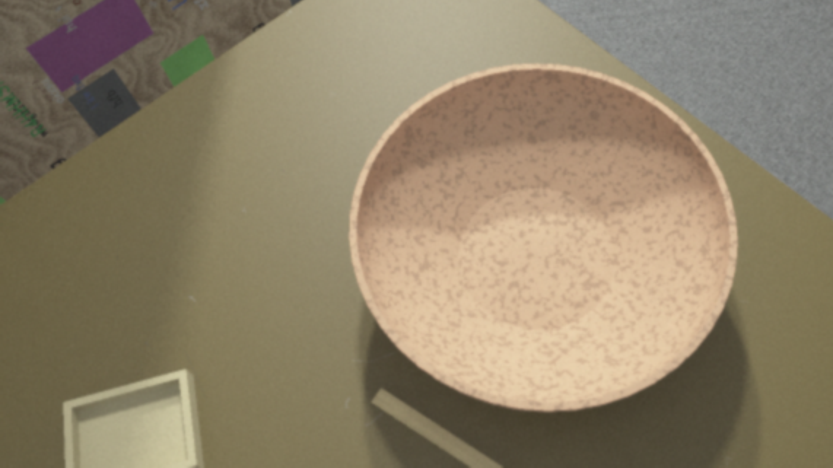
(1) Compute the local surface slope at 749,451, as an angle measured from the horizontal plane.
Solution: Around 0°.
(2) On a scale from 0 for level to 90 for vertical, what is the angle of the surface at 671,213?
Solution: Around 37°.
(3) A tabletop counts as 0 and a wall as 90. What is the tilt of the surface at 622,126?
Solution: Around 49°.
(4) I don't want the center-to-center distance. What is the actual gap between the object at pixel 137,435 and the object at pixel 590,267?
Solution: Around 122 mm.
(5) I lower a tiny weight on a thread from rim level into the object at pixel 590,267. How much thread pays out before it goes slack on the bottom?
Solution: Around 56 mm.
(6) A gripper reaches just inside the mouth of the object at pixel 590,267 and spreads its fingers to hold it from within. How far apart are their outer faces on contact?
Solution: Around 220 mm.
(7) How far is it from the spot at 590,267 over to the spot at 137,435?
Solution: Around 296 mm.
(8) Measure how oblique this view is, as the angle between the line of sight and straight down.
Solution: Around 26°.
